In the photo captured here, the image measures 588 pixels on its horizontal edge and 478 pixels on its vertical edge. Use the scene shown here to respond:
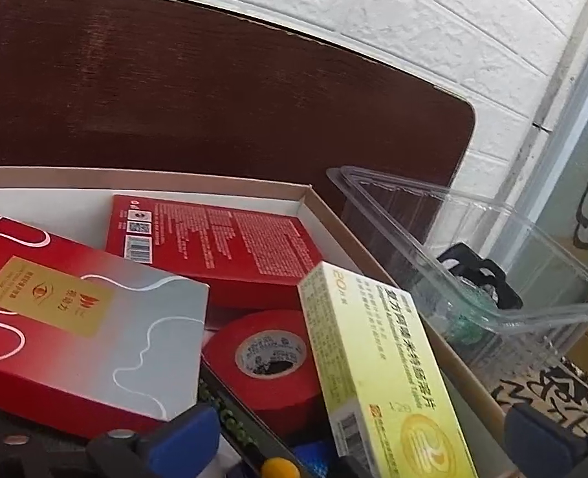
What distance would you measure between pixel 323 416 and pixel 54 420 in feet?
0.389

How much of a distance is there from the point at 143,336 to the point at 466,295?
0.693 feet

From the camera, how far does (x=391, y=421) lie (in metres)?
0.183

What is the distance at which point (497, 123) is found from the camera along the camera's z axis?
0.620 meters

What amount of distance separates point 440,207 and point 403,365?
1.138 ft

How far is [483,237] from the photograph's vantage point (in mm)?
603

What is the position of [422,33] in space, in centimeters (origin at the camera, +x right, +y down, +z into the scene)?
(13.1, -22.5, 47.5)

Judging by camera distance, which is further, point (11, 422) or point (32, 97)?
point (32, 97)

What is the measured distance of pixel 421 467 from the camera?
0.571ft

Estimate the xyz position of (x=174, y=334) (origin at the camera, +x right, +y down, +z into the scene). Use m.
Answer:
(-0.049, 0.038, 0.190)

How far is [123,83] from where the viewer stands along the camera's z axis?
1.040 ft

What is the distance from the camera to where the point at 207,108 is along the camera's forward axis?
14.16 inches

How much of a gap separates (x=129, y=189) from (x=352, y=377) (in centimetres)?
20.7

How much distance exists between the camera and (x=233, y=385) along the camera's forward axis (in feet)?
0.710

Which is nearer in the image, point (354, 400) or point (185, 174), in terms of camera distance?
point (354, 400)

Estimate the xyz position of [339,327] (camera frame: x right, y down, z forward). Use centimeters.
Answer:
(2.0, 3.8, 20.5)

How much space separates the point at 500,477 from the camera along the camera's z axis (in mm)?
177

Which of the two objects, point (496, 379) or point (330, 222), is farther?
point (496, 379)

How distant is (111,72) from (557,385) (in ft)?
1.753

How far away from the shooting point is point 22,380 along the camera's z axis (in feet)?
0.441

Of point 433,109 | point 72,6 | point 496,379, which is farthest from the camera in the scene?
point 433,109

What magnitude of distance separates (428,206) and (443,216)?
0.034m

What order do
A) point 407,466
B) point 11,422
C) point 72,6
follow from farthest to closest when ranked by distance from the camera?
point 72,6 > point 407,466 > point 11,422
